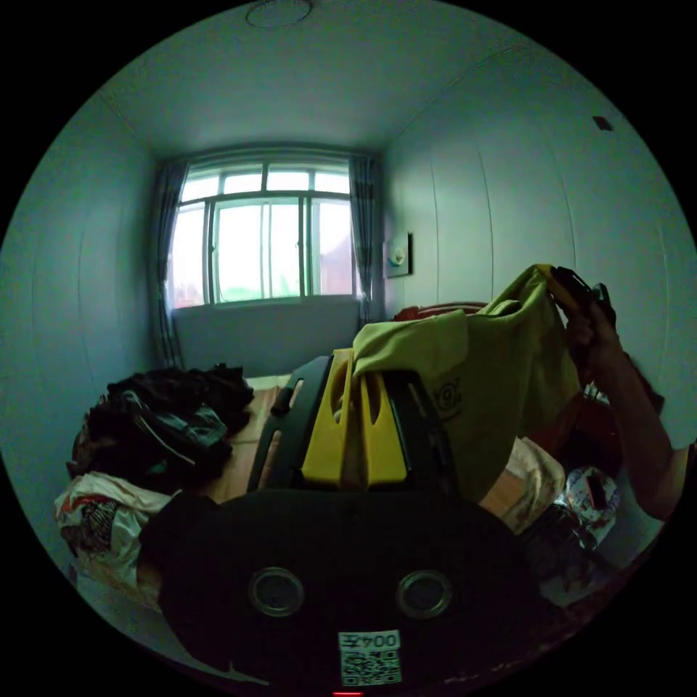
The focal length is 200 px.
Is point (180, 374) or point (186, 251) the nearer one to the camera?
point (180, 374)

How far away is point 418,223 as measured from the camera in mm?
2216

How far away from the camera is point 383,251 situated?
10.443 ft

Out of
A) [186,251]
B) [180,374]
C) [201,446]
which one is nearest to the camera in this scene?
[201,446]

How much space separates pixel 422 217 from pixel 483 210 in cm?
96.2

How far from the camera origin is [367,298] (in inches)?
132.24

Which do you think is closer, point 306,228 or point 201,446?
point 201,446

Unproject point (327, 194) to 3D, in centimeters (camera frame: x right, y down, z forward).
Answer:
(-40.2, -266.3, 277.1)

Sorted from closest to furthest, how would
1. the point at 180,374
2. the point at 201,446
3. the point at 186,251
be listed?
the point at 201,446 → the point at 180,374 → the point at 186,251

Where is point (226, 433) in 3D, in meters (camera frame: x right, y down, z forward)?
(-0.755, 0.469, 1.034)

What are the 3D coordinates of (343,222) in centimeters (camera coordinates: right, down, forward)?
(-15.0, -223.7, 302.8)

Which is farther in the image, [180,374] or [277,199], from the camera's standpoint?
[277,199]

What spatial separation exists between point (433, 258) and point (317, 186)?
236.1 centimetres

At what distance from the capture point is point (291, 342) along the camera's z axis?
3.045 metres

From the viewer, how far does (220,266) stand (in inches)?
102.53

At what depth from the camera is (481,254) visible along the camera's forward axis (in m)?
1.461

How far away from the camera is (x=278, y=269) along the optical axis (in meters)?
2.953

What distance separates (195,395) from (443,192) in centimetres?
291.8

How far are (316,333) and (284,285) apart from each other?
927 mm

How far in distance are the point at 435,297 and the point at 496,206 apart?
1.189 m

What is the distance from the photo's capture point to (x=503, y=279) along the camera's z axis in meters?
1.300

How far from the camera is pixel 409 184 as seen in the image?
2171mm

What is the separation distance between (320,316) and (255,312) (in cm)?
101.5
